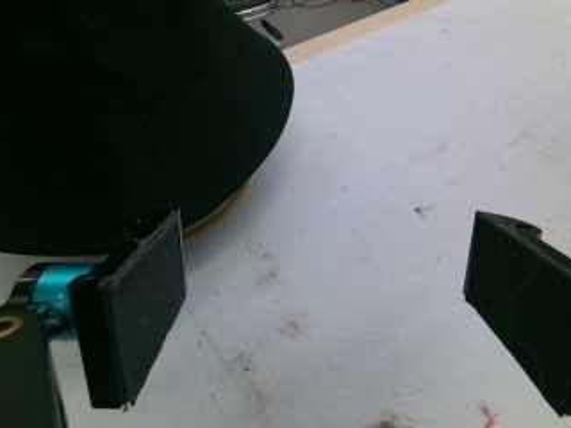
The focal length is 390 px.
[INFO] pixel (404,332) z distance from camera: 22.1 cm.
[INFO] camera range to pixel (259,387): 20.7 cm.
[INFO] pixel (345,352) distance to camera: 21.6 cm.
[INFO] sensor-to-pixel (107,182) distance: 19.3 cm.
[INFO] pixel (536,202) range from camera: 27.8 cm.
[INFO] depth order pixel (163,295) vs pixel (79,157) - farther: Pixel (79,157).
